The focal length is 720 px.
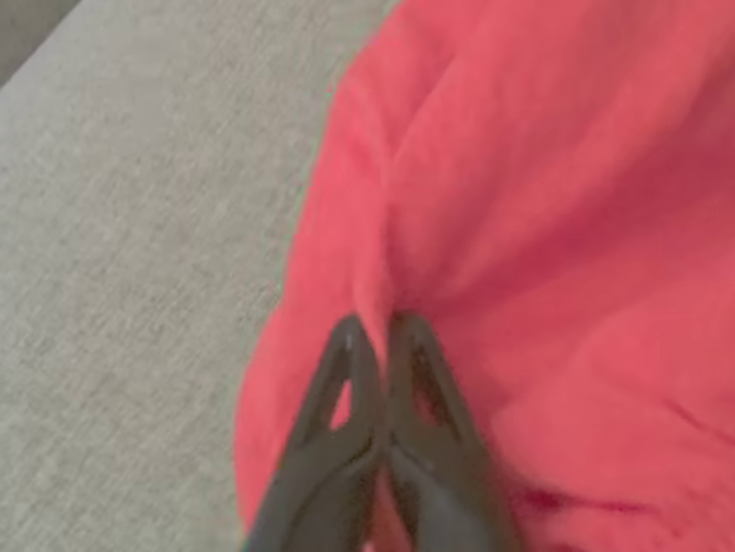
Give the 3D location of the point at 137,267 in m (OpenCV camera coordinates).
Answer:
(-0.061, -0.002, 0.191)

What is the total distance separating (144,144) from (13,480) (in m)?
0.098

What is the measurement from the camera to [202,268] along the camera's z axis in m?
0.185

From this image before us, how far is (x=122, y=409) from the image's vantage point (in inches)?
6.78

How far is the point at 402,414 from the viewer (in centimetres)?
8.7

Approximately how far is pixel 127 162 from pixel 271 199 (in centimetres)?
5.2

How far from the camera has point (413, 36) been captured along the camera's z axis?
158 mm

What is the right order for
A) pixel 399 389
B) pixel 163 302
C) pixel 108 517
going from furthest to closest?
1. pixel 163 302
2. pixel 108 517
3. pixel 399 389

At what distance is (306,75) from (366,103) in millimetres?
60

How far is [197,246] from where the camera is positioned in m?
0.189

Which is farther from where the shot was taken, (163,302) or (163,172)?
(163,172)

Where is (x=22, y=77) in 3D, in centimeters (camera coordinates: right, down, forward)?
(-12.1, -7.0, 25.3)

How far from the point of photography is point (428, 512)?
0.245ft

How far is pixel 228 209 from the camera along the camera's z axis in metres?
0.191

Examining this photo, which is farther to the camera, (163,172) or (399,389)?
(163,172)

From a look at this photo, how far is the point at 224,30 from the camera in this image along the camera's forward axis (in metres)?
0.227

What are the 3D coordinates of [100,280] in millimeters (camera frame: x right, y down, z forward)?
(-71, 1, 192)

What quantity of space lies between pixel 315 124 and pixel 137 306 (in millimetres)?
67

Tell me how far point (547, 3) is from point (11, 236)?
0.165 meters

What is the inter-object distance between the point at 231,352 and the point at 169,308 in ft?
0.074

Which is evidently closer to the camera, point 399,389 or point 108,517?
point 399,389

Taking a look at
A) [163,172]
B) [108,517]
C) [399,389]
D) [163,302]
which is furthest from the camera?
[163,172]

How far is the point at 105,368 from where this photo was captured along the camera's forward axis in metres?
0.179
